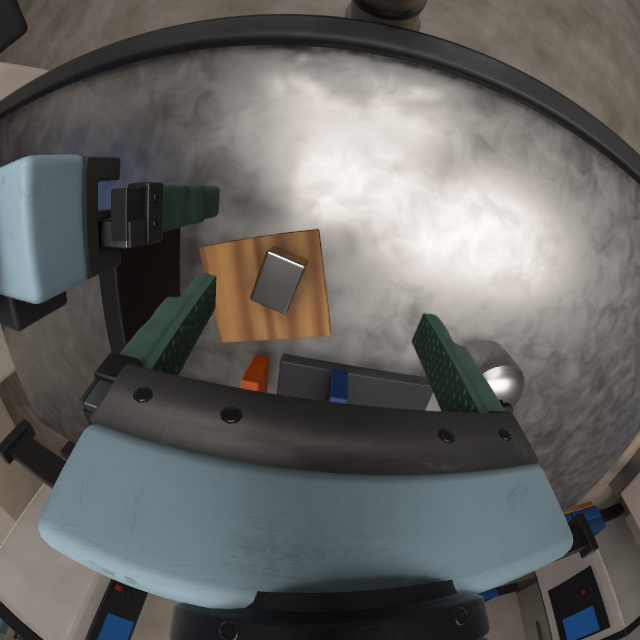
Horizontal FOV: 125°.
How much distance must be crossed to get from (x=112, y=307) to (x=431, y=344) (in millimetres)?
287

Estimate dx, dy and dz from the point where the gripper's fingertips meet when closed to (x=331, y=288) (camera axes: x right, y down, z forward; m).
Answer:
(0.017, -0.041, 0.271)

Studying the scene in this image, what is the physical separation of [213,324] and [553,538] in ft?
1.60

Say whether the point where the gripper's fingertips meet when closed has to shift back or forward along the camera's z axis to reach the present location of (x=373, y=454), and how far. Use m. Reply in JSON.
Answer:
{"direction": "back", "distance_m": 0.097}

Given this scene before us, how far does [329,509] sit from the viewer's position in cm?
4.3

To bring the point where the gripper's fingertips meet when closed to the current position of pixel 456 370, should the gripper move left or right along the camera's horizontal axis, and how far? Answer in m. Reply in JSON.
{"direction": "right", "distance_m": 0.057}

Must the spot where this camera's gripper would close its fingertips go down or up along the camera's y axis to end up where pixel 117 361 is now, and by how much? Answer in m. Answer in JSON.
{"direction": "down", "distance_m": 0.018}

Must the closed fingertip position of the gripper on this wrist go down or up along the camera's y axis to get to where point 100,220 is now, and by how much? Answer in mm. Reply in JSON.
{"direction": "up", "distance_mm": 35}

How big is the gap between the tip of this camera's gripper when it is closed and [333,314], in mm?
289

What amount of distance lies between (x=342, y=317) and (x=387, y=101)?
0.32 metres

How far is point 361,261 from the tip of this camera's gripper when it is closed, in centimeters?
26.9

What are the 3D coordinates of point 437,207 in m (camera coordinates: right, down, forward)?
(0.162, -0.155, 0.361)

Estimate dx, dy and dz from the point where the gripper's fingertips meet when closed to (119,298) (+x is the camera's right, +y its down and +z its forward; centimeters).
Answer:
(-19.8, -1.6, 8.9)

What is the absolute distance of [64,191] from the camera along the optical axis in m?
0.06

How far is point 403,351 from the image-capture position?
1.501 ft

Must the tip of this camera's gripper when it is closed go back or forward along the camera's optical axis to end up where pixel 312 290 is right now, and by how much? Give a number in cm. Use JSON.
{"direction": "forward", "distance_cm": 26.0}

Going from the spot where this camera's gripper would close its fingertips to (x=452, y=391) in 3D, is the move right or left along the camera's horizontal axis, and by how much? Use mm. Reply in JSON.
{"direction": "right", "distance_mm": 56}

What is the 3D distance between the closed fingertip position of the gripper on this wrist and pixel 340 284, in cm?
27.3

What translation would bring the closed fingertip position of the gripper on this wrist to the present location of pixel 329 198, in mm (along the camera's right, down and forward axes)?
(13, -158, 218)

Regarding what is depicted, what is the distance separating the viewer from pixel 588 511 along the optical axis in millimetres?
2026
